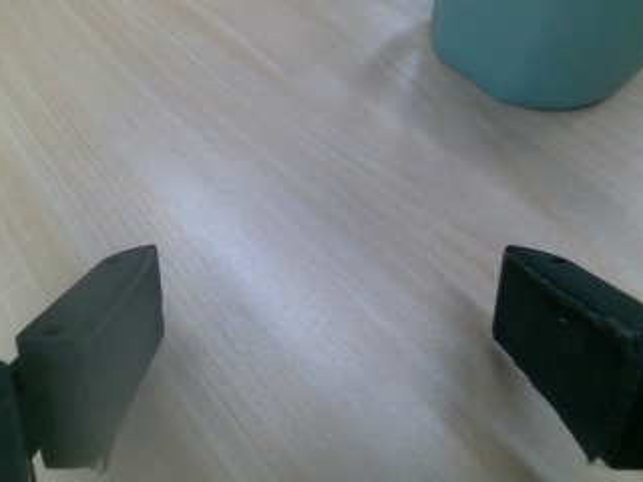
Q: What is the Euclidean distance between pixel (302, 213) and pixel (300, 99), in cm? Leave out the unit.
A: 4.7
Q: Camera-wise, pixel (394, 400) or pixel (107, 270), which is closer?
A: pixel (107, 270)
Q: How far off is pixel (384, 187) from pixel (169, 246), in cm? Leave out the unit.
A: 6.5
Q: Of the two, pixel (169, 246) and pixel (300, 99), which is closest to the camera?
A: pixel (169, 246)
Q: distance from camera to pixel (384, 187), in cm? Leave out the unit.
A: 13.2
